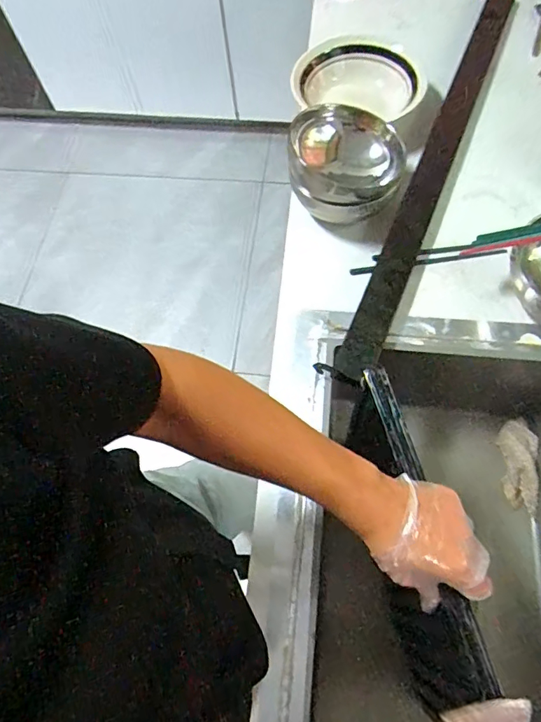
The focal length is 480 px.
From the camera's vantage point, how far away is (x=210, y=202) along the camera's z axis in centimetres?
184.9

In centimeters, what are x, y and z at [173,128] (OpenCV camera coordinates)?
(-38.0, -91.0, 186.2)

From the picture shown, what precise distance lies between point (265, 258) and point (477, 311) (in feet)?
3.854

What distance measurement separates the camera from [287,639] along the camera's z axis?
1.751 feet

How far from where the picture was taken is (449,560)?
40.2 cm

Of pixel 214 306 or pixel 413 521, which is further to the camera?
pixel 214 306

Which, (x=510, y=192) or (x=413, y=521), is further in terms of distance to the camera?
(x=510, y=192)

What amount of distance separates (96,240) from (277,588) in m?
1.696

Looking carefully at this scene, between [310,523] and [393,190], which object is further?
[393,190]

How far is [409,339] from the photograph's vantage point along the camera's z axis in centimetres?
67.5

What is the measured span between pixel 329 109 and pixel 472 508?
690 millimetres

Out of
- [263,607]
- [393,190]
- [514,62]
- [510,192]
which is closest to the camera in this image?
[263,607]

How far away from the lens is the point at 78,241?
1913 mm

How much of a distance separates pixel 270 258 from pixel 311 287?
1.091 m

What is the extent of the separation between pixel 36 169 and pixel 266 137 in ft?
3.137

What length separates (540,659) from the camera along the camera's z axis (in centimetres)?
66.9

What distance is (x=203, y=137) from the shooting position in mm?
1875

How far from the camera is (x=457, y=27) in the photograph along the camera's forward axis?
3.134 ft

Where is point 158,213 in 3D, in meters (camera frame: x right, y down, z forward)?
(-0.439, -0.579, 1.870)

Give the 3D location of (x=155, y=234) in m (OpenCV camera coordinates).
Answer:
(-0.449, -0.493, 1.858)

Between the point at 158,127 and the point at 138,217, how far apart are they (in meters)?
0.360

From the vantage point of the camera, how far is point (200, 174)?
6.132 ft

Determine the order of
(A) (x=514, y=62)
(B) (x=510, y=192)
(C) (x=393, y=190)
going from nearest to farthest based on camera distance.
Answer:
1. (C) (x=393, y=190)
2. (B) (x=510, y=192)
3. (A) (x=514, y=62)
